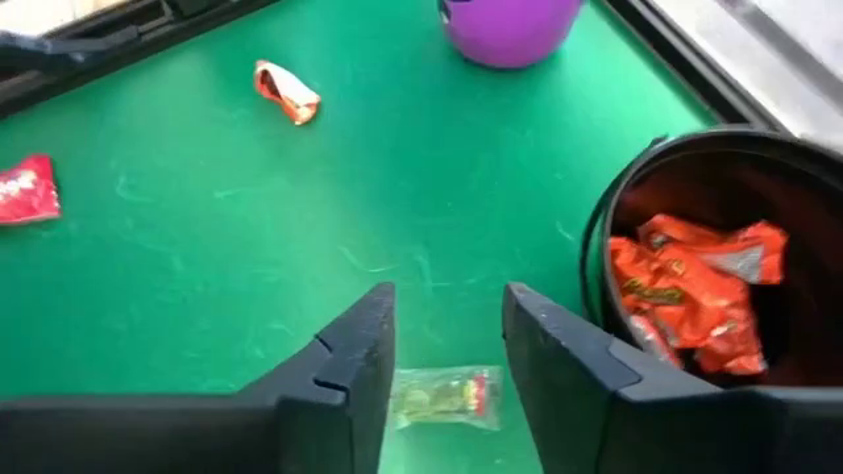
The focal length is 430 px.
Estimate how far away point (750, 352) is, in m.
0.260
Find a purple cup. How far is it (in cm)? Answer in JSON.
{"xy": [507, 33], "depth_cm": 32.9}
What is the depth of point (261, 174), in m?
0.375
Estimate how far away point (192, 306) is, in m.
0.334
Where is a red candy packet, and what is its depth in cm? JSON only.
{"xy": [28, 186], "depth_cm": 37.8}
